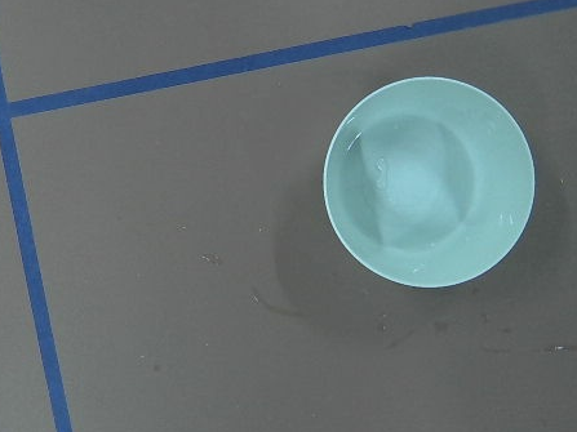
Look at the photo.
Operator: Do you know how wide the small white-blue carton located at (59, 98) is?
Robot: not in frame
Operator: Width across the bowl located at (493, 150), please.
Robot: about 12cm
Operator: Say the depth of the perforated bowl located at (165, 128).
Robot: no perforated bowl in this image
